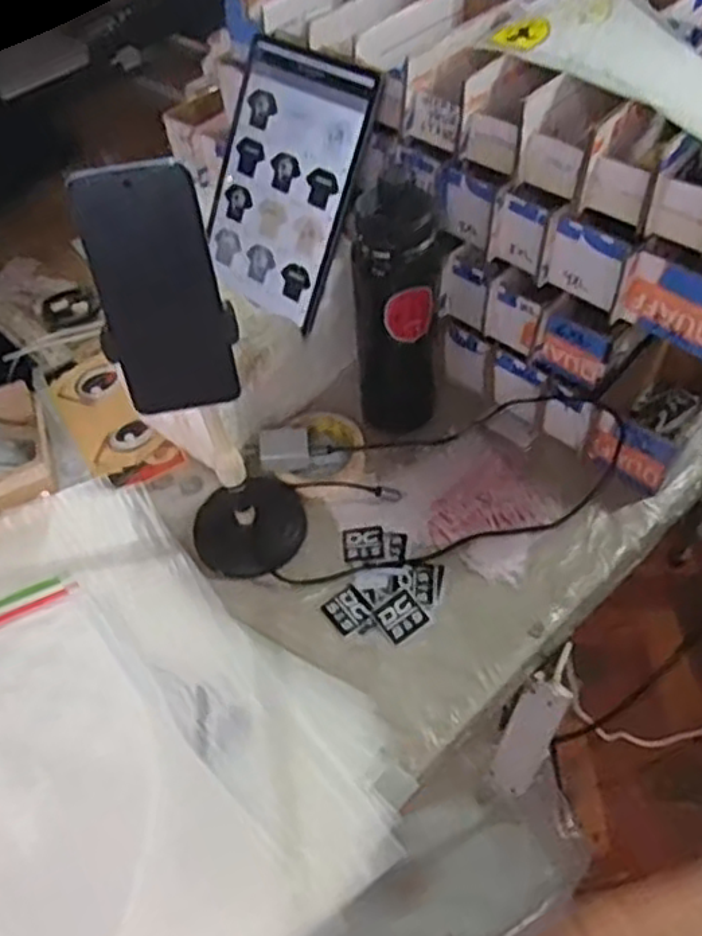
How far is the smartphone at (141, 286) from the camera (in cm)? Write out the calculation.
Edges: (126, 163), (191, 409)
True span across the line of sight: about 16.7 cm
Apparent span = sqrt((191 - 126)^2 + (409 - 163)^2) = 254 px
Focal length: about 820 px
Depth = focal length * true span / apparent span = 820 * 16.7 / 254 = 53.9 cm
